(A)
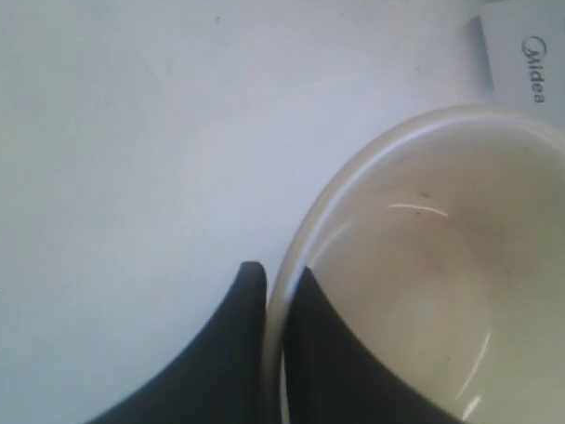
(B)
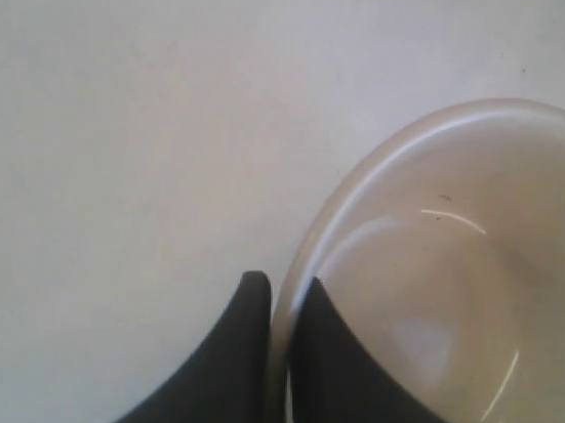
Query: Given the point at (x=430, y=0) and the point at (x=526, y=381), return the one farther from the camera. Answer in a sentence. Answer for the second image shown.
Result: Looking at the point at (x=430, y=0) and the point at (x=526, y=381), the one further back is the point at (x=430, y=0).
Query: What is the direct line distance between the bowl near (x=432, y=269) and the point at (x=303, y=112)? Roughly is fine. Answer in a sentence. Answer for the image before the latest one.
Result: distance from the bowl near (x=432, y=269) to the point at (x=303, y=112) is roughly 0.10 m
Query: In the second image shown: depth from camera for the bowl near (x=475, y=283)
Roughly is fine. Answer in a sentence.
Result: The range from the camera to the bowl near (x=475, y=283) is 0.16 m.
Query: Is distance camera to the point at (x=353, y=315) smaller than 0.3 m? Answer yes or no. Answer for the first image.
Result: yes
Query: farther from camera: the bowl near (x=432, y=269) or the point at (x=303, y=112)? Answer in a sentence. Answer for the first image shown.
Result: Of the pair the bowl near (x=432, y=269) and the point at (x=303, y=112), the one farther out is the point at (x=303, y=112).
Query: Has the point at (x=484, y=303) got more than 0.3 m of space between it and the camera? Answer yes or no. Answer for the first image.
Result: no
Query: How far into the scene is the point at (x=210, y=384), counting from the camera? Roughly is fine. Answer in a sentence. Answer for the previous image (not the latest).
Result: The estimated depth of the point at (x=210, y=384) from the camera is 0.07 m.
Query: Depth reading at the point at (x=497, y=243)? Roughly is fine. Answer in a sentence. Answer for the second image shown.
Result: The camera sees the point at (x=497, y=243) at a depth of 0.16 m.
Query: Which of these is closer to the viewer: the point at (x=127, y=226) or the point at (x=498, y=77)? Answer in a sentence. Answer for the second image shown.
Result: Looking at the point at (x=127, y=226) and the point at (x=498, y=77), the camera sits closer to the point at (x=127, y=226).
